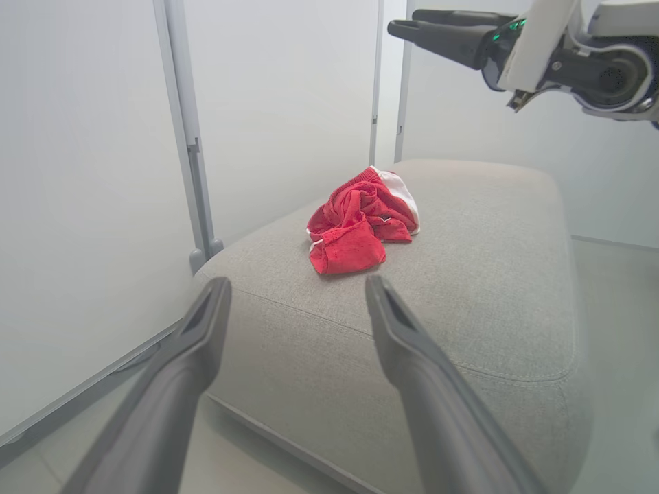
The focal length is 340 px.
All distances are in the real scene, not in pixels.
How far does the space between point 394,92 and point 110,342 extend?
1.378 meters

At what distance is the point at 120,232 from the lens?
647 millimetres

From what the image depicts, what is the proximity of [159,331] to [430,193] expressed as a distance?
718 mm

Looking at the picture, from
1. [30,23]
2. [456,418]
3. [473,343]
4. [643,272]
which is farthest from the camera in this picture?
[643,272]

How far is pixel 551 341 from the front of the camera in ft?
1.175

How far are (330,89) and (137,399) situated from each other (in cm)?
128.2

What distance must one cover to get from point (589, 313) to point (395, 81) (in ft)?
3.600

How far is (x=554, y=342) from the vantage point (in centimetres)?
35.9

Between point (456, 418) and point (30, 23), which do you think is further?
point (30, 23)

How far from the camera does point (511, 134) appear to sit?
1319 millimetres

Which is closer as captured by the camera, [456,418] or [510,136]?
[456,418]

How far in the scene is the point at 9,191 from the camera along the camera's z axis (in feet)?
1.539

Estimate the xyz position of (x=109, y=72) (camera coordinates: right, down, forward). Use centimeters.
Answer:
(-39.2, -31.4, 57.0)

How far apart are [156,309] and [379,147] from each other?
3.931 feet

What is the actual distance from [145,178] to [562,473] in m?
0.800

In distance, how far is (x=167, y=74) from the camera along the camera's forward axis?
0.675 metres

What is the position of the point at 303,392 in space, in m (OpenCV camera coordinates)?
(-0.034, 0.189, 0.425)

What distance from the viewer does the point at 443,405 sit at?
0.207 ft

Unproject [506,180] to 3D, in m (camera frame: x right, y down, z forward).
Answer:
(0.471, -0.179, 0.930)

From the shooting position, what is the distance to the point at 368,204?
19.27 inches

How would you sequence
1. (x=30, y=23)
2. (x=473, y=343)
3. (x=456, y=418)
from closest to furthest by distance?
(x=456, y=418) < (x=473, y=343) < (x=30, y=23)

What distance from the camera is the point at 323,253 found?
17.32 inches

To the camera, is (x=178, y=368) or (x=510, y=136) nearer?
(x=178, y=368)
